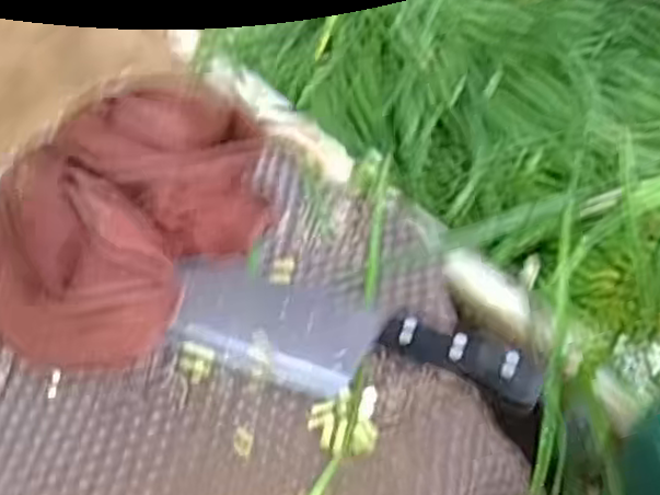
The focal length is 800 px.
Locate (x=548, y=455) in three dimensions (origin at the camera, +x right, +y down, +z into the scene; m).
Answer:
(0.133, 0.126, 0.481)

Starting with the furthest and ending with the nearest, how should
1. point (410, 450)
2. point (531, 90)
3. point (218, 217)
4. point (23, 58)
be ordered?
point (23, 58) → point (531, 90) → point (218, 217) → point (410, 450)

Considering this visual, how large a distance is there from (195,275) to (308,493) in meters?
0.170

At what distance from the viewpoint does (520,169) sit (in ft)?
1.995

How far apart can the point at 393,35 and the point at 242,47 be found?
148 millimetres

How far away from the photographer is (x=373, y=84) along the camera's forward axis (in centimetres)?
72.3

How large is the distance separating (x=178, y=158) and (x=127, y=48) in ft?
2.921

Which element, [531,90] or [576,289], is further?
[531,90]

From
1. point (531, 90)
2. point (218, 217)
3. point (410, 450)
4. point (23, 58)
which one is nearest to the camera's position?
point (410, 450)

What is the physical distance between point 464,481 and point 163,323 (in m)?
0.205

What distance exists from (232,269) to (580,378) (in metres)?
0.230

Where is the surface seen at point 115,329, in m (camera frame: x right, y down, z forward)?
(-0.132, 0.050, 0.499)

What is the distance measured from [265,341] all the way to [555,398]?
17.8cm

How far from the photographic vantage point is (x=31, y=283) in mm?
511

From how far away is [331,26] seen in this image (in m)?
0.756

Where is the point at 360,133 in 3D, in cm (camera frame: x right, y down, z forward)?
(2.7, -10.0, 70.0)

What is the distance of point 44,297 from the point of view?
50.6 centimetres

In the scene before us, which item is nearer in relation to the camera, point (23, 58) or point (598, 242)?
point (598, 242)

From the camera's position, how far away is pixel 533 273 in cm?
51.0

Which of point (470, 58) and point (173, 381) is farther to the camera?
point (470, 58)

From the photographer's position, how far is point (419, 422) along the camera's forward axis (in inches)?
17.44

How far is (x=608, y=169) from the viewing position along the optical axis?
0.580 m

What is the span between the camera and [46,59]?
1.393 meters
